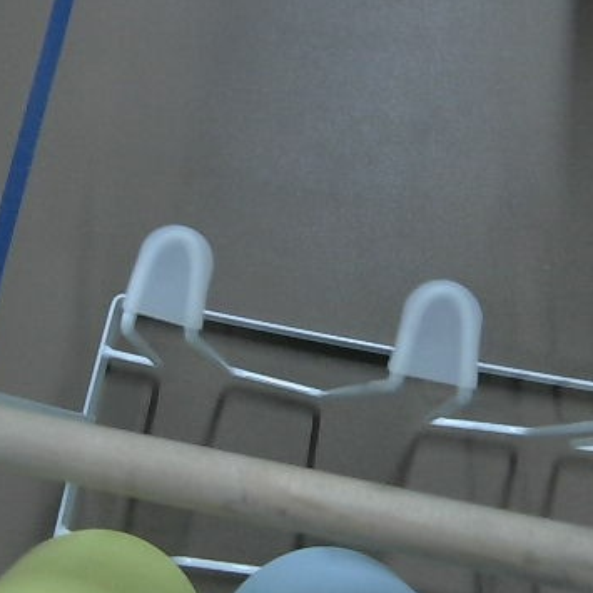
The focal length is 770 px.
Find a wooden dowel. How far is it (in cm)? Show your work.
Pixel: (50, 443)
Endpoints: (344, 541), (356, 480)
Size in pixels = √((356 - 344)² + (541 - 480)²) = 62 px
Physical size ≈ 1.3 cm
Distance = focal length · physical size / size in pixels = 770 · 1.3 / 62 = 16.1 cm
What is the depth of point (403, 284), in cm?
35.2
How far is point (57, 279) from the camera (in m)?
0.361
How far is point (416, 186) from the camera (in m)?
0.362
